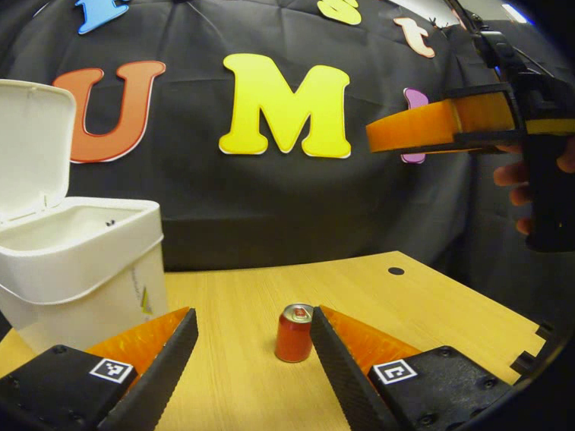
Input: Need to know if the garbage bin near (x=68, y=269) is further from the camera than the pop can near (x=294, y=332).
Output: No.
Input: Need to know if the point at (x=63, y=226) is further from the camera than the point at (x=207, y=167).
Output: No.
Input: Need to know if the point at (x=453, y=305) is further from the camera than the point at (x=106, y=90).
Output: Yes.
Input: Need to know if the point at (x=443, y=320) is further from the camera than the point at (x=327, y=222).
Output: No.
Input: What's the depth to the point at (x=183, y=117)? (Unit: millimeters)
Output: Approx. 472 millimeters.
